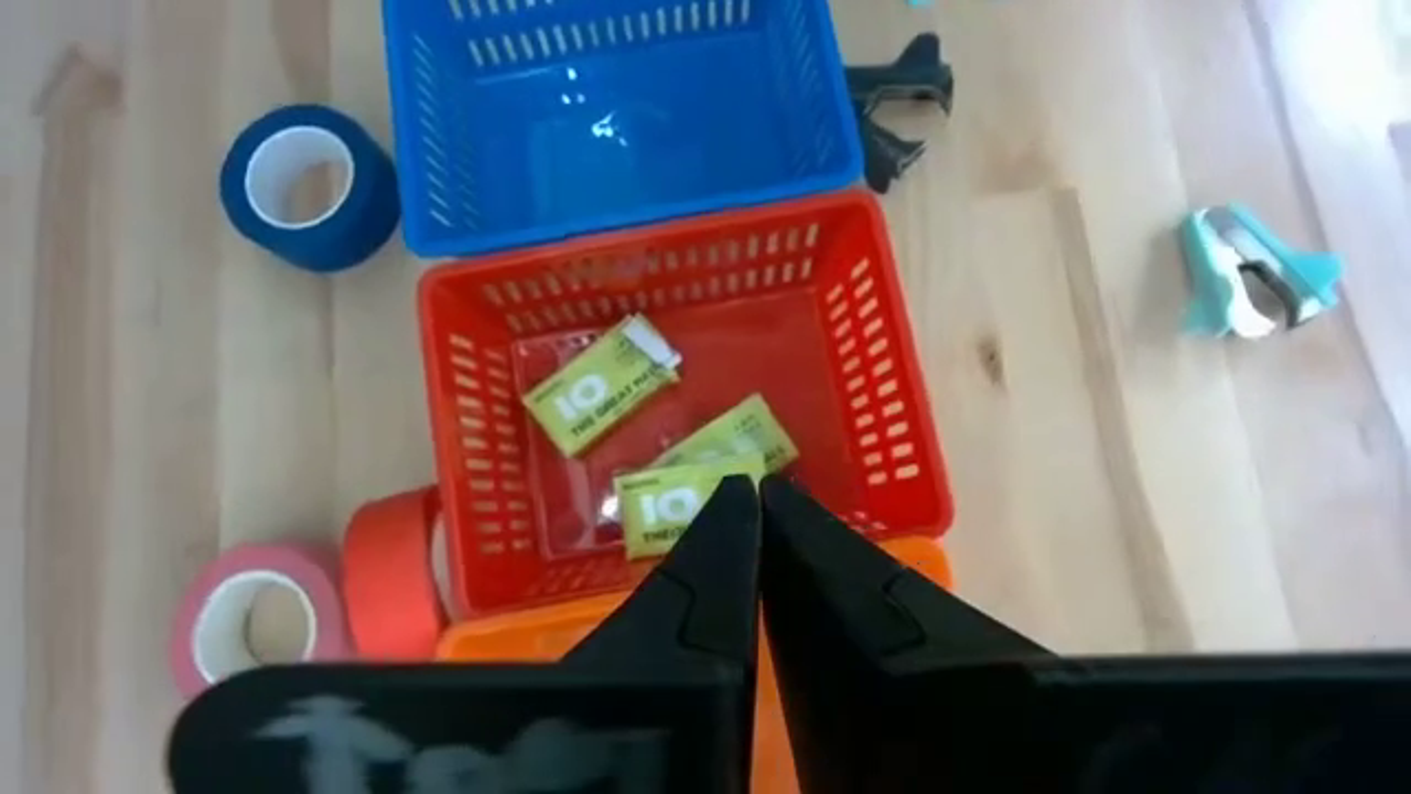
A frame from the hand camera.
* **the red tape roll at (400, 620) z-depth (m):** 0.219
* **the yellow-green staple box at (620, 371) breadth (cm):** 2.8
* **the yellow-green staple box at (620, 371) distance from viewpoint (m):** 0.265
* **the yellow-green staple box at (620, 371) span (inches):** 2.1
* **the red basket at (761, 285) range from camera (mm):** 277
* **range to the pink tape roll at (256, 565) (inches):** 10.0
